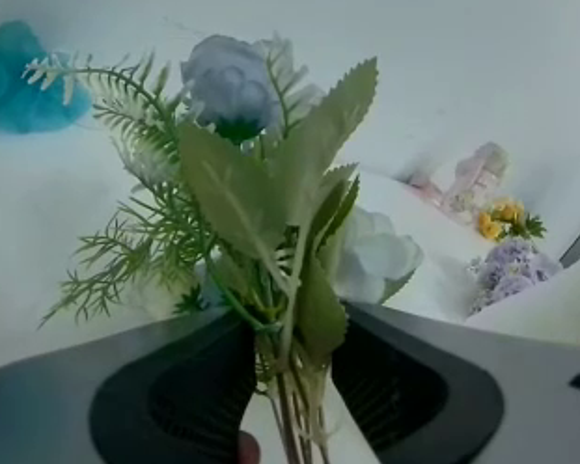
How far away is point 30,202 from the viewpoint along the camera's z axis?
6.56 inches

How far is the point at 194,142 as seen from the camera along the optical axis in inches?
3.48

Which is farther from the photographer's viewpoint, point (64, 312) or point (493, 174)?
point (493, 174)

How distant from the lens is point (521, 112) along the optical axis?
0.60m

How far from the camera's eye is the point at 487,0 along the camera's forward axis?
356 mm

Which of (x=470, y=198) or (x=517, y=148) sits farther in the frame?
(x=517, y=148)

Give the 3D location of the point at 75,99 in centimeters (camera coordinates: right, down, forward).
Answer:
(-23.6, -13.1, 23.8)

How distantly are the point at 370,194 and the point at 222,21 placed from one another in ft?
1.17

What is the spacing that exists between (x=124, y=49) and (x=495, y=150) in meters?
0.67

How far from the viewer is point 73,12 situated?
9.22 inches

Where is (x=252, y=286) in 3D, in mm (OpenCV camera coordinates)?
(-13, 19, 99)

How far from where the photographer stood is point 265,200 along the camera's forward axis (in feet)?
0.31

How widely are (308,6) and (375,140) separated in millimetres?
290

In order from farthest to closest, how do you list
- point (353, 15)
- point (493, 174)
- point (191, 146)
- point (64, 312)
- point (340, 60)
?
1. point (493, 174)
2. point (340, 60)
3. point (353, 15)
4. point (64, 312)
5. point (191, 146)

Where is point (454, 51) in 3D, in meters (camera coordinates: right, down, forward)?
(0.324, -0.332, 0.421)

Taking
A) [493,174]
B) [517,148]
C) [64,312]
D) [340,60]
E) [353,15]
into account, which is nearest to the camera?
[64,312]

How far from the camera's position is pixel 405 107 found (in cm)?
48.6

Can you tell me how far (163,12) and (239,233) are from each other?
362 millimetres

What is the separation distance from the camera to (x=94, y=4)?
0.778ft

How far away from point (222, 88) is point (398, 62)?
45.7 cm

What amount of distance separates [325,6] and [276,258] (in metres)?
0.40

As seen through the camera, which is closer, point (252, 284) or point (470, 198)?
point (252, 284)

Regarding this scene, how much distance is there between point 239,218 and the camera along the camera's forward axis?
0.310 ft
